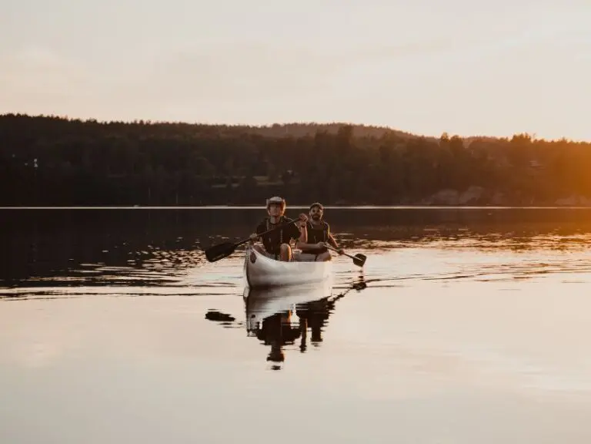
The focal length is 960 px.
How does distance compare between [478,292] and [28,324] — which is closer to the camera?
[28,324]

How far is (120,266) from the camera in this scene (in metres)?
38.2

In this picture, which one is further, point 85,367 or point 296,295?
point 296,295

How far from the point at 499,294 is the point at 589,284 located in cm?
460

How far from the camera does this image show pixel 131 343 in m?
18.9

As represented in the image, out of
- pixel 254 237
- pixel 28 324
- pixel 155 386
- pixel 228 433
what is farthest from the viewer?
pixel 254 237

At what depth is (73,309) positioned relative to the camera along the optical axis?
24.1 meters

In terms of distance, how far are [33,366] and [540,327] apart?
436 inches

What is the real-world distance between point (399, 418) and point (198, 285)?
1858cm

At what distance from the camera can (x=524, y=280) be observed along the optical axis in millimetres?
33375

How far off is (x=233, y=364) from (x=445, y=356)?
12.8 ft

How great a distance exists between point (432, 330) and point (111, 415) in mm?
9616

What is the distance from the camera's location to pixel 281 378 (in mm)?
15344

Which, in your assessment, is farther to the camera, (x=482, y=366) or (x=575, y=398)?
(x=482, y=366)

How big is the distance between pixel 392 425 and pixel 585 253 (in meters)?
36.6

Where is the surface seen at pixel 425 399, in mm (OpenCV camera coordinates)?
(1890, 2570, 13961)

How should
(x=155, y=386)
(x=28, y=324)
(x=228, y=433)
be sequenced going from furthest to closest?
(x=28, y=324) > (x=155, y=386) > (x=228, y=433)

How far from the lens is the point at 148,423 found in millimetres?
12633

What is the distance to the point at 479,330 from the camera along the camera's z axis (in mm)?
21000

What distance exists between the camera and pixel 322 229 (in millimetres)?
31844

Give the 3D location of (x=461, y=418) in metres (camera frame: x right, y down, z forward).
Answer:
(2.23, 2.63, 12.95)

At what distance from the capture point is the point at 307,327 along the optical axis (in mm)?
21438

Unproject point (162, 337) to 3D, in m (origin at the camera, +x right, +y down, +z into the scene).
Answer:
(-2.70, 2.34, 19.62)
